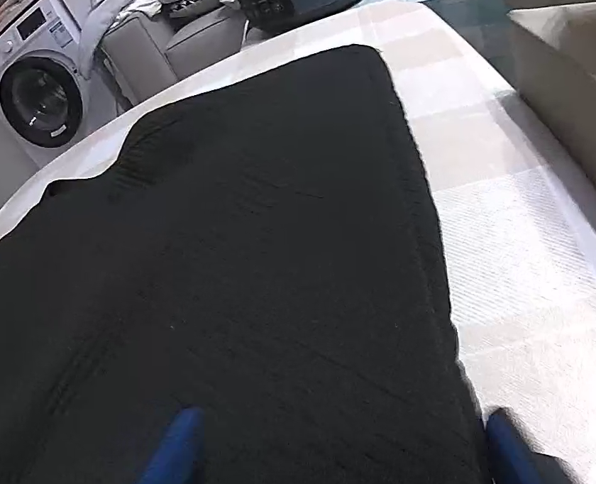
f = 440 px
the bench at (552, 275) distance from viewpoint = 15.5 cm
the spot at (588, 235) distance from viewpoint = 16.1 cm
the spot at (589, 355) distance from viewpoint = 12.5 cm
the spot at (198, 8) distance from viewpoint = 167.2 cm
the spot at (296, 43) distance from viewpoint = 49.8 cm
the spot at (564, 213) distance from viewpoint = 17.4 cm
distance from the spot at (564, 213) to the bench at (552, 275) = 3.9 cm
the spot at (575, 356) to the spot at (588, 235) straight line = 6.3 cm
